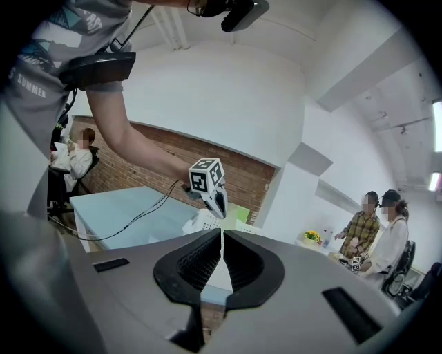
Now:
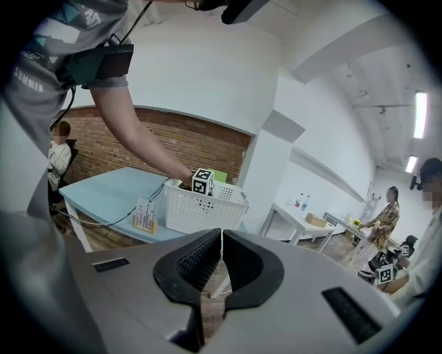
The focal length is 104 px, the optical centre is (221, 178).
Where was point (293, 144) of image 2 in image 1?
[320, 177]
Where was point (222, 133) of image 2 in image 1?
[245, 164]
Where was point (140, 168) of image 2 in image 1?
[158, 189]
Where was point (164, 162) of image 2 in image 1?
moved
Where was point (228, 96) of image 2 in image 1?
[253, 126]
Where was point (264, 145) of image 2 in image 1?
[290, 179]
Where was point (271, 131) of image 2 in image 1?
[298, 163]
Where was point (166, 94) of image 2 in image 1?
[191, 120]
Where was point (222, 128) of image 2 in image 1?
[245, 159]
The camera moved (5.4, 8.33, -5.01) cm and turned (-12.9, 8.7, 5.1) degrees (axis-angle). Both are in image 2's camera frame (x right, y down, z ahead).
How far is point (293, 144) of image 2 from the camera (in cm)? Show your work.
In image 1: (320, 177)
Lens distortion: too large to triangulate
Depth ≈ 99.1 cm
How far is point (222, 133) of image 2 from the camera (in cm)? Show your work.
In image 1: (245, 164)
Lens distortion: small
With the camera's turn undone = (245, 164) rotated by (12.9, -8.7, -5.1) degrees = (227, 138)
Disparity in x = 227 − 222 = 5 px, too small to triangulate
Depth ≈ 104.0 cm
